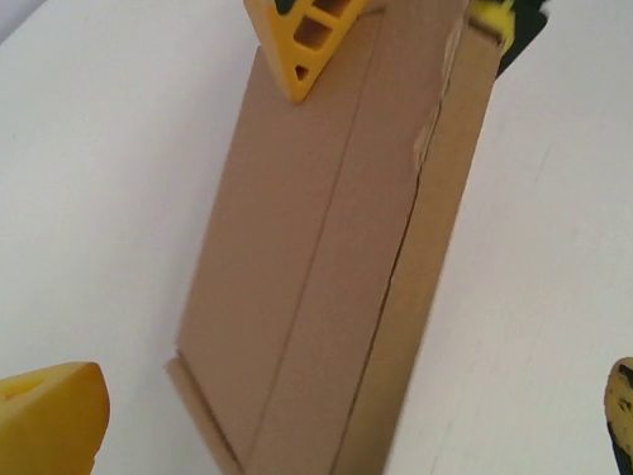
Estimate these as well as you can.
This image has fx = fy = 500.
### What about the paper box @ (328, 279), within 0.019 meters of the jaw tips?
No

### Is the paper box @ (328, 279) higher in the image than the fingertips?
Yes

